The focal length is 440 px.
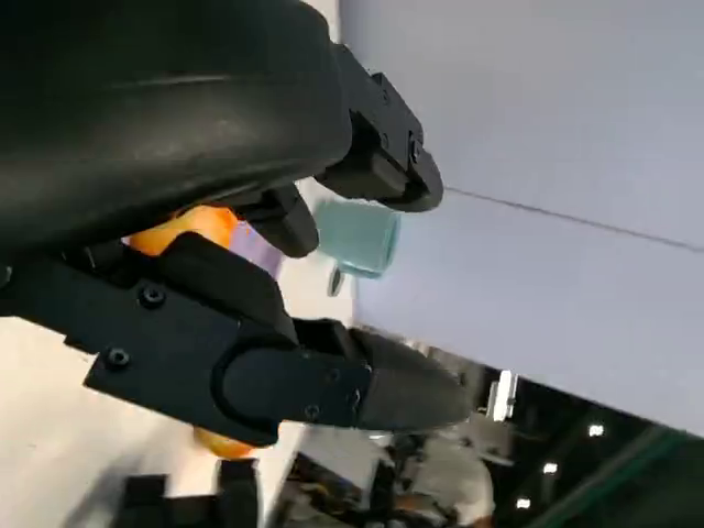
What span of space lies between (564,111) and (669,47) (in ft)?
0.317

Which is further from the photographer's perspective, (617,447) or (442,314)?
(617,447)

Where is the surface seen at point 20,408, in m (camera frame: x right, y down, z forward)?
(-0.164, 0.070, 0.208)

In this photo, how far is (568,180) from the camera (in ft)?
1.615

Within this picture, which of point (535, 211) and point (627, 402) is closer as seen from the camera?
point (535, 211)

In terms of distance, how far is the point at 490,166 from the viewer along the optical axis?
523 mm

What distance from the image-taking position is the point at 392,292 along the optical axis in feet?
2.462

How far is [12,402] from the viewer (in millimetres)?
203

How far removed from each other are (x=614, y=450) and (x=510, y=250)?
3110 mm

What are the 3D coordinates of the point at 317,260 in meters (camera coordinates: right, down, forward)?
(-0.051, -0.007, 0.545)

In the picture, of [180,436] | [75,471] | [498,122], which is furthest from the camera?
[498,122]

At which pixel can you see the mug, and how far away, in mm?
[358,235], 500 mm

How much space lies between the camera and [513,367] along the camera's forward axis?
737mm

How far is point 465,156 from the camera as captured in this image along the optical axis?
52.8 centimetres

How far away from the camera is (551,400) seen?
2.996 m

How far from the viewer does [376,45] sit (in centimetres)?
47.6

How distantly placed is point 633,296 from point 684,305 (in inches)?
2.16

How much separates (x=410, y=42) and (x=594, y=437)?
331.9cm
